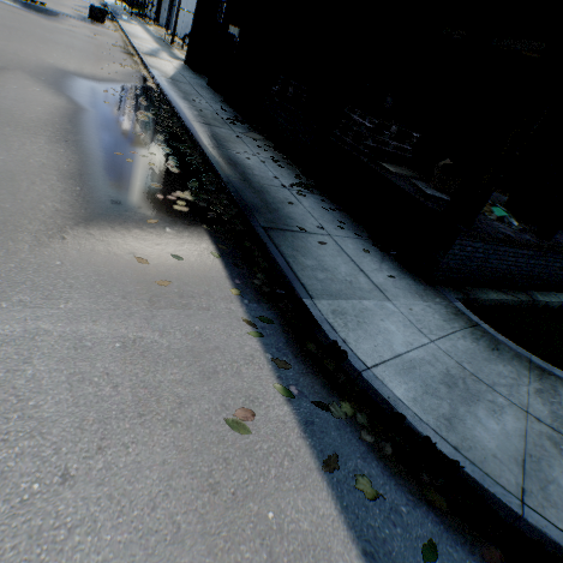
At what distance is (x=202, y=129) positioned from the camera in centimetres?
961

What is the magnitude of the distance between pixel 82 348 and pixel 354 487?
2.49 metres

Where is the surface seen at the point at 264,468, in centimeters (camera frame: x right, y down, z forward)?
(-13, 140, 297)

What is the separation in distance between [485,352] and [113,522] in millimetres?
4718

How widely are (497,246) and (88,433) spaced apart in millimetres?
6503

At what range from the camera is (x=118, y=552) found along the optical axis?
7.27 ft

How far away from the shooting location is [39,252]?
157 inches

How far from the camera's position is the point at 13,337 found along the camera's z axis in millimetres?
3053

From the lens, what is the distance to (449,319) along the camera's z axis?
564 cm

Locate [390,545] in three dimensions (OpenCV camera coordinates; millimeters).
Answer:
(765, 1863, 2859)

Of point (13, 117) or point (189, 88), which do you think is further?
point (189, 88)

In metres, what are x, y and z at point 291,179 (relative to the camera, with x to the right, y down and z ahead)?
(0.20, -2.33, 8.63)

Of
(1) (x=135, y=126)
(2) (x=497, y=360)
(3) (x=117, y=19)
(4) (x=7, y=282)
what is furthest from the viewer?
(3) (x=117, y=19)

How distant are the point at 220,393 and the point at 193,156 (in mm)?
6288

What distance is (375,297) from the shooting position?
5.41m

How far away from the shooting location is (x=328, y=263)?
227 inches

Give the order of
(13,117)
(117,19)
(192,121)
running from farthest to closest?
(117,19) > (192,121) > (13,117)

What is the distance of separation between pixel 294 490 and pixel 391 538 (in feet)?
2.51

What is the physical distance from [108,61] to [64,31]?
4644mm

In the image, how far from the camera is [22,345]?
9.94ft

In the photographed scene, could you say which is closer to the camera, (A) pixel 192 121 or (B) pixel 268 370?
(B) pixel 268 370

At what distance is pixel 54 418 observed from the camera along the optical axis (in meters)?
2.67

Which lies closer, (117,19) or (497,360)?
(497,360)
